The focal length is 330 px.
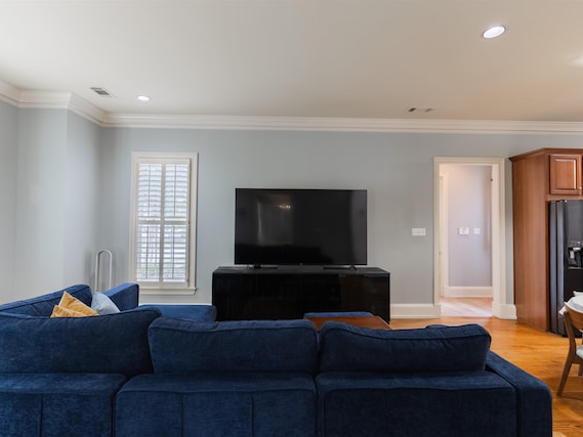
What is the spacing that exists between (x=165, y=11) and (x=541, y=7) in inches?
100

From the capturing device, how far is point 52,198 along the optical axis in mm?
3774

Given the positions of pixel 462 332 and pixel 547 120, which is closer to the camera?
pixel 462 332

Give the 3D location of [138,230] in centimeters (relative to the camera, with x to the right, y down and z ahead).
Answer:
(-211, 17, 448)

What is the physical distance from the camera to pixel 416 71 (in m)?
3.12

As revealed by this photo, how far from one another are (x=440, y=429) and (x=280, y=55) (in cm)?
281

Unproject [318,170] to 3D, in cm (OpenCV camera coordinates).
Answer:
(37, -68, 459)

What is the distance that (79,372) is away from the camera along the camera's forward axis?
135 cm

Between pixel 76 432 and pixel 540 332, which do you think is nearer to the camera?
pixel 76 432

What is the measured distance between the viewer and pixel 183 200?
450 cm

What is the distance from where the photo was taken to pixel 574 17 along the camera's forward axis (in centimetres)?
231

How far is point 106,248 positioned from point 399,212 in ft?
13.5

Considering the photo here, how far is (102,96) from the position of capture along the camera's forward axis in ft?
12.6

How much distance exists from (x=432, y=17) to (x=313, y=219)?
257 centimetres

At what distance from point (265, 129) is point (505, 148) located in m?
3.41

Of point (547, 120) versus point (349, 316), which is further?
point (547, 120)

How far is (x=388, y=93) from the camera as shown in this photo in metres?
3.65

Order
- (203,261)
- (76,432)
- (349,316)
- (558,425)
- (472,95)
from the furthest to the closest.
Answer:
(203,261), (472,95), (349,316), (558,425), (76,432)

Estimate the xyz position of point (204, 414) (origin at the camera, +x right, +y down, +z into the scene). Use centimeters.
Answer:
(-32, 71, 118)

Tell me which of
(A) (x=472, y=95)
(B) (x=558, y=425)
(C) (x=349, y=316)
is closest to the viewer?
(B) (x=558, y=425)

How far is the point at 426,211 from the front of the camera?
464 cm

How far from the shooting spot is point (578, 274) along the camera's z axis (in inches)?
151

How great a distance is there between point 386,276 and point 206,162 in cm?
284
